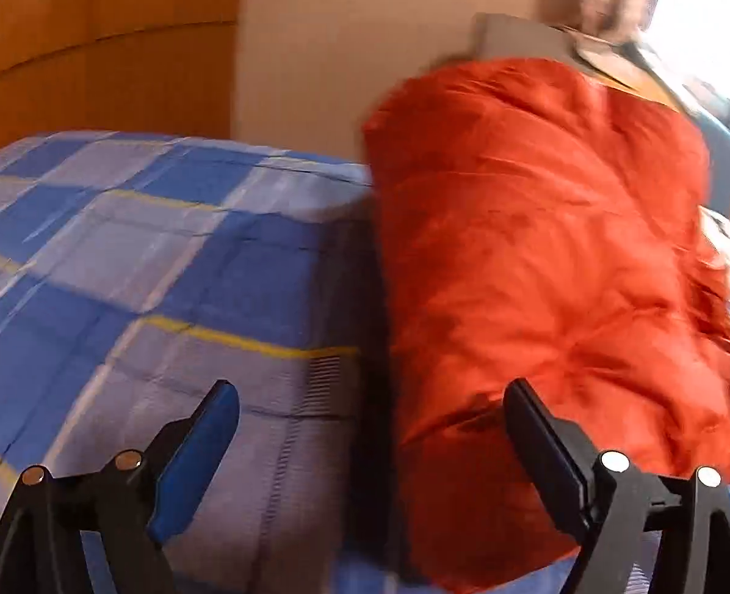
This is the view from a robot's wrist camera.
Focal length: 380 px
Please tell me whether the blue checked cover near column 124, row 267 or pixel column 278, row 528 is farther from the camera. blue checked cover near column 124, row 267
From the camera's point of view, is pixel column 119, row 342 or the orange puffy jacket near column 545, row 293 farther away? pixel column 119, row 342
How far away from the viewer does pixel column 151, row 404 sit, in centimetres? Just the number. 20.3
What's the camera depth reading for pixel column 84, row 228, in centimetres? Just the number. 31.5
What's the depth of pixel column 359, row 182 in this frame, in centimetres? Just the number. 44.3
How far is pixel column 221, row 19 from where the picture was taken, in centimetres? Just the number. 105.5
